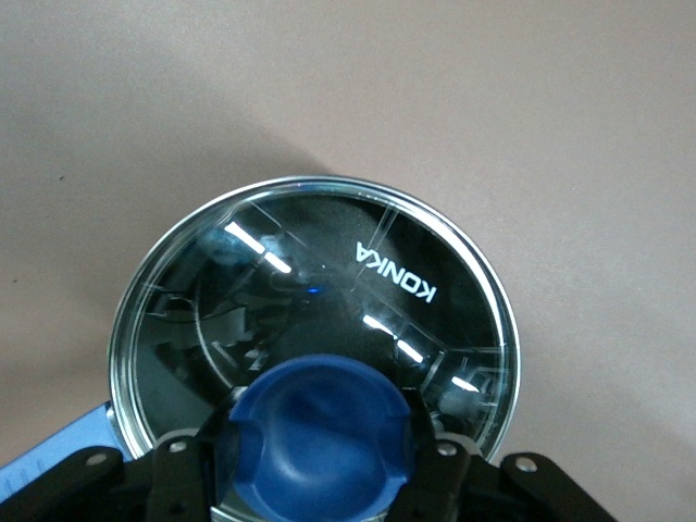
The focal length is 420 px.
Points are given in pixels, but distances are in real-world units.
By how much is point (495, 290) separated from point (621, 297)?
159 mm

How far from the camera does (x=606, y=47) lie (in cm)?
24.2

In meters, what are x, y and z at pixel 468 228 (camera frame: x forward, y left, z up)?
(0.257, -0.071, 0.022)

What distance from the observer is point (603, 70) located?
0.802 feet

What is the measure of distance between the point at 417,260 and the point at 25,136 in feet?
0.742

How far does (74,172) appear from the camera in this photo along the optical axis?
0.775 ft

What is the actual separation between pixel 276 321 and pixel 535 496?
0.113 meters

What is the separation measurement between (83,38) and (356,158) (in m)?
0.159

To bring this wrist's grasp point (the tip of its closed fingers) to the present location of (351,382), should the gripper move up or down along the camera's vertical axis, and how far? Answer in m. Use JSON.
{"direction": "up", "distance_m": 0.024}

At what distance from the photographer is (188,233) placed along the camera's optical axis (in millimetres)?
160

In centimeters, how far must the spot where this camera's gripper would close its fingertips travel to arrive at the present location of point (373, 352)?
3.5

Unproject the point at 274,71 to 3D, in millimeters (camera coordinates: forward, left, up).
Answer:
(233, 43, 108)

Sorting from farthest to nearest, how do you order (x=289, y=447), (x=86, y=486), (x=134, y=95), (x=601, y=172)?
(x=601, y=172), (x=134, y=95), (x=289, y=447), (x=86, y=486)

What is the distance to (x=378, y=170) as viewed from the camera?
247mm

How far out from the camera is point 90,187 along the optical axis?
0.238 m

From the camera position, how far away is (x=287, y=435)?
5.42 inches

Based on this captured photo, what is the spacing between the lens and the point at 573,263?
0.267m

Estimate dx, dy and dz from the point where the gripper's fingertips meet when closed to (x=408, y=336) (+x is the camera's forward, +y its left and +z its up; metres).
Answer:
(0.012, -0.034, 0.033)

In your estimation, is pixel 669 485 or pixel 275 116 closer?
pixel 275 116

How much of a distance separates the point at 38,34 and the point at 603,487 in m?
0.455

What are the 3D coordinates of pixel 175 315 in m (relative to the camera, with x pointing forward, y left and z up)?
(0.172, 0.072, -0.021)

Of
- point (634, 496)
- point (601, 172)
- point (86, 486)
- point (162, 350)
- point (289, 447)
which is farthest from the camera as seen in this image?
point (634, 496)

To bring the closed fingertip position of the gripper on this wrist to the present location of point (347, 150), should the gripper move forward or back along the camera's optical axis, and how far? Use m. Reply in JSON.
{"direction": "forward", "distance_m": 0.080}

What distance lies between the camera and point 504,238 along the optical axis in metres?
0.260

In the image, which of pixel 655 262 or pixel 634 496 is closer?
pixel 655 262

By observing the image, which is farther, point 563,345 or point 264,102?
point 563,345

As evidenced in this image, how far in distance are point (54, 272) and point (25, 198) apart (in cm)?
4.4
